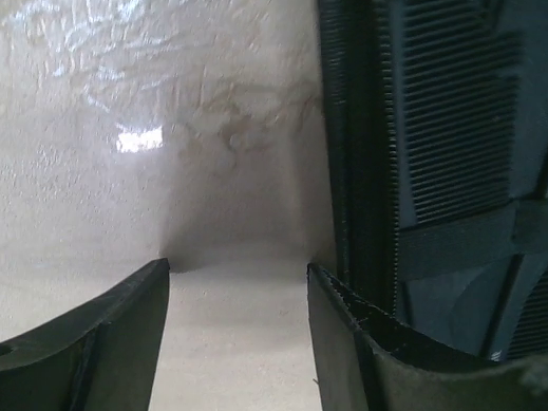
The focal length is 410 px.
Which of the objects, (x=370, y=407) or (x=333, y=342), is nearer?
(x=370, y=407)

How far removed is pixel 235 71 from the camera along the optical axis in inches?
4.51

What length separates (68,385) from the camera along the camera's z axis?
0.224ft

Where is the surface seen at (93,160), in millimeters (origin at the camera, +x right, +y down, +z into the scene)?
(-58, -15, 129)

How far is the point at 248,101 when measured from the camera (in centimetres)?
11.9

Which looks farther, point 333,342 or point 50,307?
point 50,307

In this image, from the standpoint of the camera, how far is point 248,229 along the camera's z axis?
143 millimetres

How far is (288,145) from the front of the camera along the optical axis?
0.414ft

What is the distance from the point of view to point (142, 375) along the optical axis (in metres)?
0.11

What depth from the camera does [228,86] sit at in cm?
11.7

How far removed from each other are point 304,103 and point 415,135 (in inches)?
1.43

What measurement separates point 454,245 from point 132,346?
0.11 metres

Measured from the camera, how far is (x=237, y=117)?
12.2 cm

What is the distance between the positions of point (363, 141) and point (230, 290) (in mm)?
74

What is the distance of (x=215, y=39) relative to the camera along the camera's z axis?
4.33 inches

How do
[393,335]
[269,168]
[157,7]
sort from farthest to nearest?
[269,168]
[157,7]
[393,335]

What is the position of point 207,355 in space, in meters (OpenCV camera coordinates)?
(-0.029, 0.065, 0.177)

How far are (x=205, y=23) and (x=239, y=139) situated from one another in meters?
0.03

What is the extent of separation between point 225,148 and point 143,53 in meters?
0.04

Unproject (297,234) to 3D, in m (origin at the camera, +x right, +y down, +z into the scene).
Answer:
(0.008, 0.010, 0.143)

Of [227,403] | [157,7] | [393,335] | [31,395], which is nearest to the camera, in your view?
[31,395]

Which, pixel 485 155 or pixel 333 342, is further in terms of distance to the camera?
pixel 485 155

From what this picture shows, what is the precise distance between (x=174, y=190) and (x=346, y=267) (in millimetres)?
67
